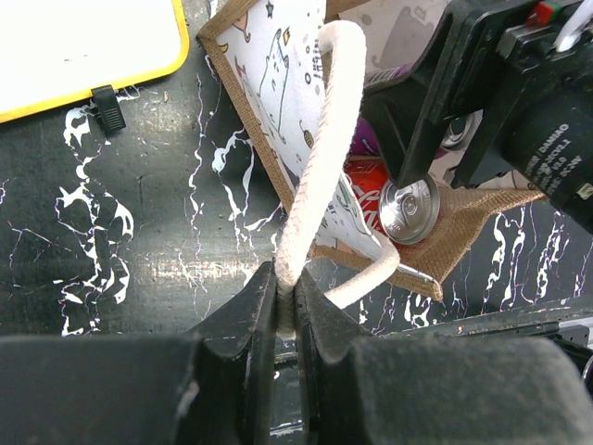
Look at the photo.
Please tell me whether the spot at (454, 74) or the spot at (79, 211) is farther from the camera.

spot at (79, 211)

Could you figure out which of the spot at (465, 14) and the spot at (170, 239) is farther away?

spot at (170, 239)

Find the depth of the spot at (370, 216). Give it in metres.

0.242

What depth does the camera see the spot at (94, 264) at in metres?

0.274

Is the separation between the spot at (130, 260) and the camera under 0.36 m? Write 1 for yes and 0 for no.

1

